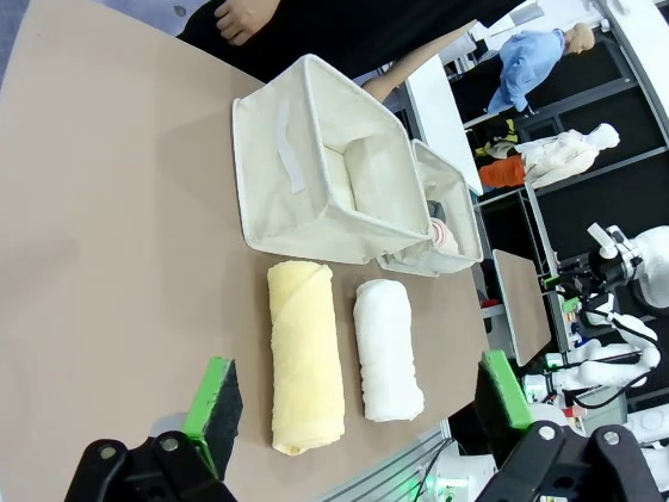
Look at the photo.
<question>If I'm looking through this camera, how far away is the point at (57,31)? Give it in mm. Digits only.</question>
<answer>356</answer>
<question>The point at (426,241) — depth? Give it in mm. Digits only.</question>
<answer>696</answer>
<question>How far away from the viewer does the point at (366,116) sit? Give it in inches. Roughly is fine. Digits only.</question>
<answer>26</answer>
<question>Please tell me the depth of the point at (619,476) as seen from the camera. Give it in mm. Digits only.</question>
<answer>74</answer>
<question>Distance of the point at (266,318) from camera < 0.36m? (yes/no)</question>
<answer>No</answer>
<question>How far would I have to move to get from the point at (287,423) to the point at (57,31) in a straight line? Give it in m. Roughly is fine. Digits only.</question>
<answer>0.49</answer>
